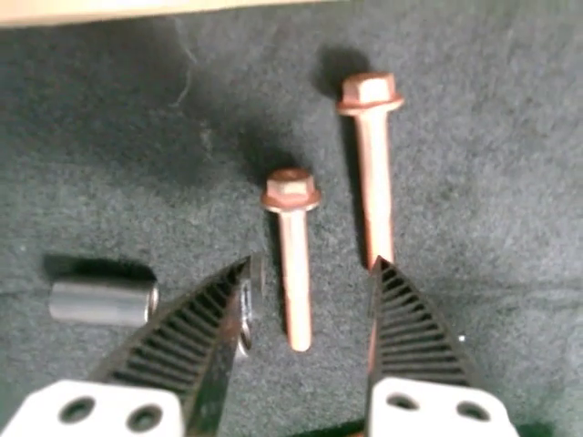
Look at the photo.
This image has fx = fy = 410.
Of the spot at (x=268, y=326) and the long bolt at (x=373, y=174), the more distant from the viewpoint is the spot at (x=268, y=326).
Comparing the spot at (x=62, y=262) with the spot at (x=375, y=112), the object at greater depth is the spot at (x=62, y=262).
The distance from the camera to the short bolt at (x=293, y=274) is 153 millimetres.
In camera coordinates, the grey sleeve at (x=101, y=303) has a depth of 151 millimetres.
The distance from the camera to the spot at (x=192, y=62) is 132 millimetres.
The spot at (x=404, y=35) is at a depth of 129 millimetres.
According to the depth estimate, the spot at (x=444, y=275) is 161 millimetres from the camera.
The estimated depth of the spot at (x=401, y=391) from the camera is 77 millimetres.
